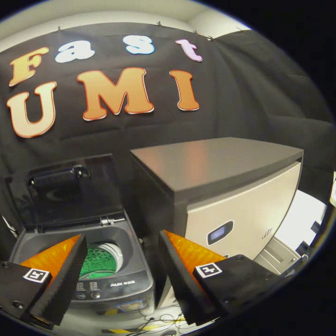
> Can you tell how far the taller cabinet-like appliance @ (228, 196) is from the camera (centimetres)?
~23 cm
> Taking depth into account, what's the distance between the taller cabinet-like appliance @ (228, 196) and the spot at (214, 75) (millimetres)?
~1067 mm
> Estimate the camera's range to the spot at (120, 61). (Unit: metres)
~0.59 m
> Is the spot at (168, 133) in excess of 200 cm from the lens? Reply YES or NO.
NO
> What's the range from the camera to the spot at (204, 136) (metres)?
~0.89 m
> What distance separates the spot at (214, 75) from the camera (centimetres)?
~86 cm
